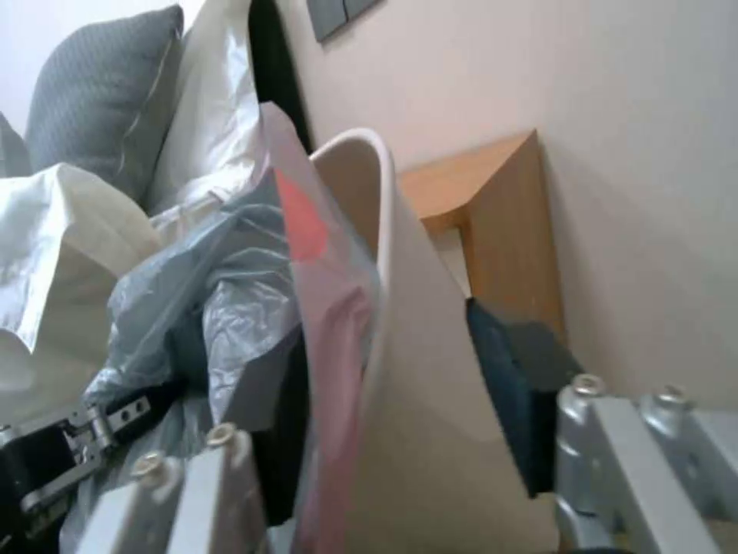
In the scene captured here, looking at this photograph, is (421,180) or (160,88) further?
(160,88)

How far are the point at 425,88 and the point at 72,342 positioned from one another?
2.047ft

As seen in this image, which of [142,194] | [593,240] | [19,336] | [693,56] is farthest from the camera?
[142,194]

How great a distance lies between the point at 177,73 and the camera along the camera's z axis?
28.88 inches

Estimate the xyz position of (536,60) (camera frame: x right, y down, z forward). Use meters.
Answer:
(0.261, -0.259, 0.581)

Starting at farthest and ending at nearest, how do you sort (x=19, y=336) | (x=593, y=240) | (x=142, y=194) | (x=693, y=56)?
(x=142, y=194), (x=593, y=240), (x=693, y=56), (x=19, y=336)

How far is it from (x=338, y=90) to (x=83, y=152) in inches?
18.64

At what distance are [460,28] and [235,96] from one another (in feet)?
1.473

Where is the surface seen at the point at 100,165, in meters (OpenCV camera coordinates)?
(-0.446, -0.145, 0.612)

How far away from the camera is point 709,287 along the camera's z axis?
1.766 feet

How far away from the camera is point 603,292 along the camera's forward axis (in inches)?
24.66

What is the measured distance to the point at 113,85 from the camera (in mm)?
635

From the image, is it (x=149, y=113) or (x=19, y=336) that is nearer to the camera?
(x=19, y=336)

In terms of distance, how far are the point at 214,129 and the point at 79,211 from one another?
1.242 feet

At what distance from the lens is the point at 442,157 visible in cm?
72.1

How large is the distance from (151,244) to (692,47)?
736 mm

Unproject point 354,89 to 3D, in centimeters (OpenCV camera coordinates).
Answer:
(-3.4, -30.3, 78.8)

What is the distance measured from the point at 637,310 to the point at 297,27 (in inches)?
30.53

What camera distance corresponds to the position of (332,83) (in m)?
0.811

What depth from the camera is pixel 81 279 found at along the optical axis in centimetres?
43.3

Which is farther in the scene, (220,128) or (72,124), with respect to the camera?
(220,128)

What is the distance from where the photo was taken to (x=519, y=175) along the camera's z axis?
52.9cm

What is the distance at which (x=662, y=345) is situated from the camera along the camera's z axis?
0.598 m
